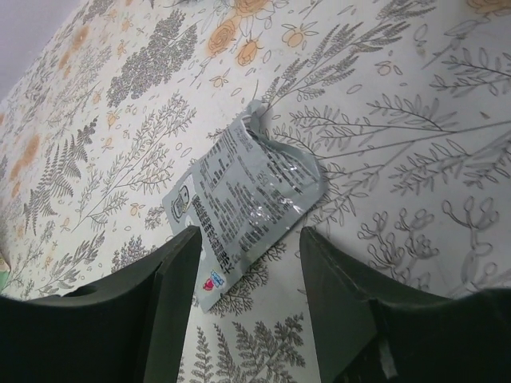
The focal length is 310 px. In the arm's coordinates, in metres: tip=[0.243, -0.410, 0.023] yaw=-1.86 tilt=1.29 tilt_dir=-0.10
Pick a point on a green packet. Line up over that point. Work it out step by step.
Green packet: pixel (245, 193)
Spot straight below the gripper: (257, 237)
Offset right in the picture ≈ -0.005 m
Offset up in the picture ≈ 0.023 m
Picture right, in the arm's axes = (cos(yaw), sin(yaw)) = (cos(-1.86), sin(-1.86)) = (-0.285, -0.958)
Picture up, in the arm's axes = (-sin(yaw), cos(yaw)) = (0.958, -0.285)
Move = offset right · picture right + offset up · picture up = -0.005 · (-0.285, -0.958) + 0.023 · (0.958, -0.285) = (0.023, -0.002) m
Goal = tip + move = (0.243, -0.410) + (0.023, -0.002) = (0.266, -0.412) m
Distance to move = √(0.023² + (-0.002)²) = 0.023 m
Lined up already (within 0.02 m)? 0.023 ≥ 0.02, so no
